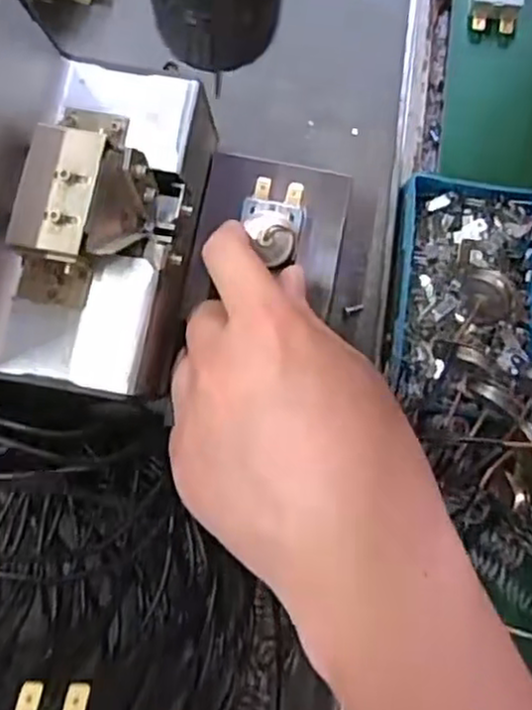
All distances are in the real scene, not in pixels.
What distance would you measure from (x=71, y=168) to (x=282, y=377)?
102mm

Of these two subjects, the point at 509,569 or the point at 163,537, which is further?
the point at 509,569

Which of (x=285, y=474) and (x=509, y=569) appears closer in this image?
(x=285, y=474)

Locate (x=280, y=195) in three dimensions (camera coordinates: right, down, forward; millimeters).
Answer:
(7, -74, 318)

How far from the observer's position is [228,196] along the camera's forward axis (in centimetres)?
31.5

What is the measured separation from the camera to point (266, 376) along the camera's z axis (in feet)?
0.80

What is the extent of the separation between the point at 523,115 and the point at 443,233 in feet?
0.30

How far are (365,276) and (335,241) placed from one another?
0.103 ft

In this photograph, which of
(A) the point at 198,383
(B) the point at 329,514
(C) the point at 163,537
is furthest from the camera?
(C) the point at 163,537

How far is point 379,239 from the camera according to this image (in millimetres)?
345

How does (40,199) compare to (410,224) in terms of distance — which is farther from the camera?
(410,224)

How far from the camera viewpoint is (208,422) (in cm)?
25.1

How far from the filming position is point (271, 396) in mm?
242

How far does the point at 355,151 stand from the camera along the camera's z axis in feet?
1.14

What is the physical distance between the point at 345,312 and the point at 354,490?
128 mm

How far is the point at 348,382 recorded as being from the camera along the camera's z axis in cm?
24.0

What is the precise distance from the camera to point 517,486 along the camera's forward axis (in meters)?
0.35

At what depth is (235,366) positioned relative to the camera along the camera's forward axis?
0.25m

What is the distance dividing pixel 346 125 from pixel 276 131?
35mm

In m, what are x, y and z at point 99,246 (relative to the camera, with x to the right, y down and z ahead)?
(-0.058, -0.039, 0.248)

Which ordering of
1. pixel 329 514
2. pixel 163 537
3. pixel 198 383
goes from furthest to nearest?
pixel 163 537, pixel 198 383, pixel 329 514

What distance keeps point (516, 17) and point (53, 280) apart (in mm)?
288

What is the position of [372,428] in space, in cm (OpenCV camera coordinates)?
(3.4, 2.1, 23.4)
